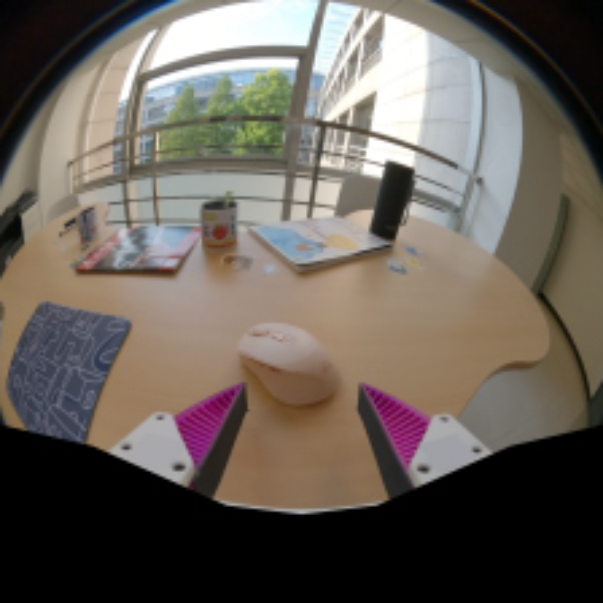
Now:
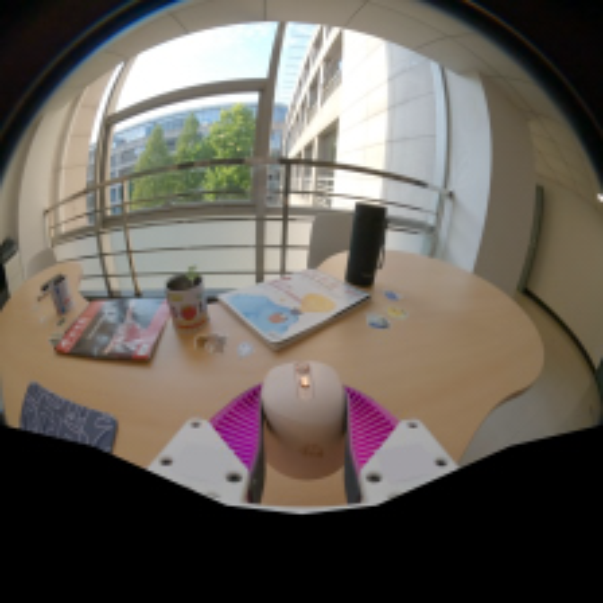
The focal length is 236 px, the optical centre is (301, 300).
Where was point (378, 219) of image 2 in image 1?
[405, 178]
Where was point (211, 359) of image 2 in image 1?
[237, 274]
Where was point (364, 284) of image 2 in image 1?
[387, 236]
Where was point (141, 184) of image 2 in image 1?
[171, 136]
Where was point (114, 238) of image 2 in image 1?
[140, 185]
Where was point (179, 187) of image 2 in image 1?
[208, 142]
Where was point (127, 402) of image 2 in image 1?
[147, 306]
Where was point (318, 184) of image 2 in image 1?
[351, 150]
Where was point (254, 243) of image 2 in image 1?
[282, 197]
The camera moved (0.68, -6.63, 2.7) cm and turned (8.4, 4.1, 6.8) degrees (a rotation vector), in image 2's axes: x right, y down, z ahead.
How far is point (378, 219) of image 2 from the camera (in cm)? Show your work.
Same point in image 1: (405, 178)
Lens distortion: too large to triangulate
Depth by eye ≈ 52.8 cm
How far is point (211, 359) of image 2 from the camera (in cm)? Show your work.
Same point in image 1: (237, 274)
Lens distortion: too large to triangulate
Depth by eye ≈ 34.0 cm
